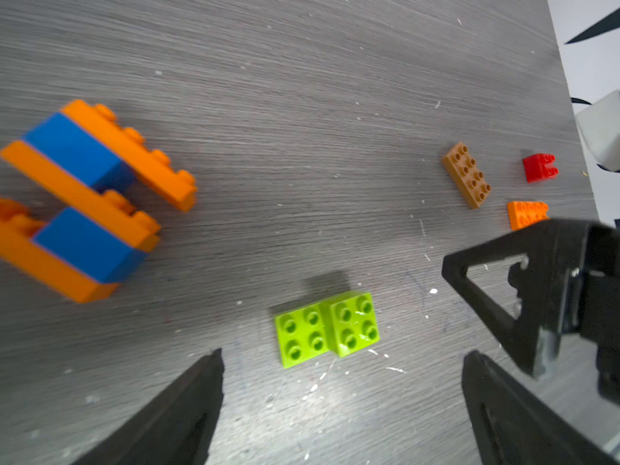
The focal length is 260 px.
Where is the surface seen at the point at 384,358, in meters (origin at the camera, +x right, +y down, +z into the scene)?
(0.061, 0.095, 0.207)

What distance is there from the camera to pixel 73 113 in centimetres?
13.6

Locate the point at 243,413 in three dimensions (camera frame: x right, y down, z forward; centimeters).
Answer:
(-4.0, 10.5, 17.0)

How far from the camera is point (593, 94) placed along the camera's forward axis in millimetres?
414

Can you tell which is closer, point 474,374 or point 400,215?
point 474,374

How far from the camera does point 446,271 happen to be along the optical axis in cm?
15.6

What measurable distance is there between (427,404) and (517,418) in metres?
0.182

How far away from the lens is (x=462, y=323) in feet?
0.790

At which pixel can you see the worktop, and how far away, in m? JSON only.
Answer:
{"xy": [322, 101], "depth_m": 0.222}

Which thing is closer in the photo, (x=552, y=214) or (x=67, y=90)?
(x=67, y=90)

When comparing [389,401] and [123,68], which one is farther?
[389,401]

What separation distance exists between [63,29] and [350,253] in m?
0.225

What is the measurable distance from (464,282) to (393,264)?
0.084 m

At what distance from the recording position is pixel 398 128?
24.8cm

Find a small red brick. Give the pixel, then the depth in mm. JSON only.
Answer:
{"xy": [540, 167], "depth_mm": 301}

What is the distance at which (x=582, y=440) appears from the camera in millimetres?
53

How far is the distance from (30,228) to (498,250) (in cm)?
22.1

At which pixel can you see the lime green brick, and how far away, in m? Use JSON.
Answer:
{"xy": [326, 328], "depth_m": 0.178}

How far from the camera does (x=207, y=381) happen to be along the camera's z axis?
0.092 metres

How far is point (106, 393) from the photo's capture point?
0.151 m
